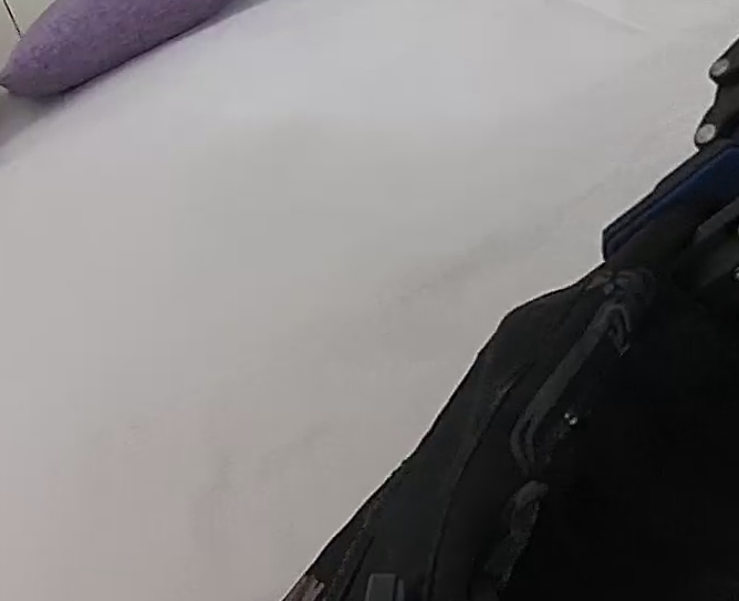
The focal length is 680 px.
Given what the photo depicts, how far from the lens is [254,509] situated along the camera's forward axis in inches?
9.32

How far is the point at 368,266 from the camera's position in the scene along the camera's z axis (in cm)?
32.4

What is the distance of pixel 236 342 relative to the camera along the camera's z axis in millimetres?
310

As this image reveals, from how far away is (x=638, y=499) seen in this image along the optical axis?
0.565 ft

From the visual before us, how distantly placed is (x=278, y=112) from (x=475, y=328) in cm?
29.0

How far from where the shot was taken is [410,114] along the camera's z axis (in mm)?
433

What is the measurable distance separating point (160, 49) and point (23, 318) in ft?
1.582

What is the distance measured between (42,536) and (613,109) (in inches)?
14.87

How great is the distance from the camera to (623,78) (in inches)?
16.06

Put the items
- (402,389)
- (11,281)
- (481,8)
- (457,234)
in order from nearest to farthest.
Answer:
1. (402,389)
2. (457,234)
3. (11,281)
4. (481,8)

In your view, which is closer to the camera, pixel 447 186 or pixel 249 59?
pixel 447 186

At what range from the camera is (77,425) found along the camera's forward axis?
0.301m

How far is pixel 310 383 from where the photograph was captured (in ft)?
0.909

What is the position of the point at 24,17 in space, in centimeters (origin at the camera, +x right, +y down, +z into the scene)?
(-121.7, -104.2, 204.0)

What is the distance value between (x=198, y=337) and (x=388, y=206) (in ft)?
0.390

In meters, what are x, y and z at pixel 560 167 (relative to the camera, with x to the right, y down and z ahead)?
(0.098, -0.072, 0.344)

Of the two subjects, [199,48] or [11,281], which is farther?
[199,48]

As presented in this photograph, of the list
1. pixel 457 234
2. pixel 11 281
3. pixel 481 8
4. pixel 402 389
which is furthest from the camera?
pixel 481 8

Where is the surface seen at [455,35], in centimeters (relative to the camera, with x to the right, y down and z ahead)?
(6.5, -21.9, 52.7)

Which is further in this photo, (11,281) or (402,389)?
(11,281)

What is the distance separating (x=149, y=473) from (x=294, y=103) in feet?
1.059

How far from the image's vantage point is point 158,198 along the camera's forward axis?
44.6 cm

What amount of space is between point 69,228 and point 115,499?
10.54 inches
